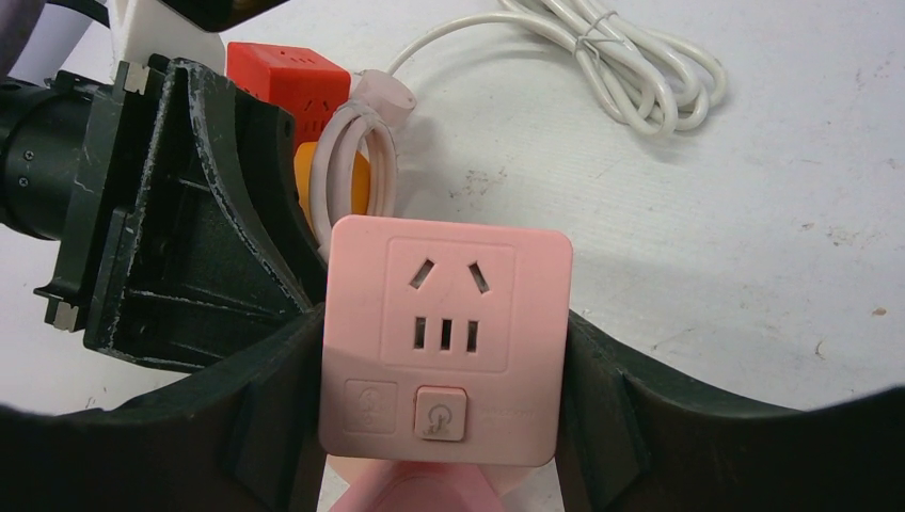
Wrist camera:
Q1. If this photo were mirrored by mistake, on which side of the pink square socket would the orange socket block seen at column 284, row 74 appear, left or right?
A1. Right.

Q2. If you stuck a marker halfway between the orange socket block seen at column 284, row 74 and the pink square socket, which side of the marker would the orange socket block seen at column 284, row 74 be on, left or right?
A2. Left.

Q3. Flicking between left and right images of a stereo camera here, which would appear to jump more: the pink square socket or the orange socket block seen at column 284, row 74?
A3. The pink square socket.

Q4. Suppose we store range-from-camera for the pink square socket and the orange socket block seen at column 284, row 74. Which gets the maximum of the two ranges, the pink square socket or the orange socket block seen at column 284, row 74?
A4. The orange socket block.

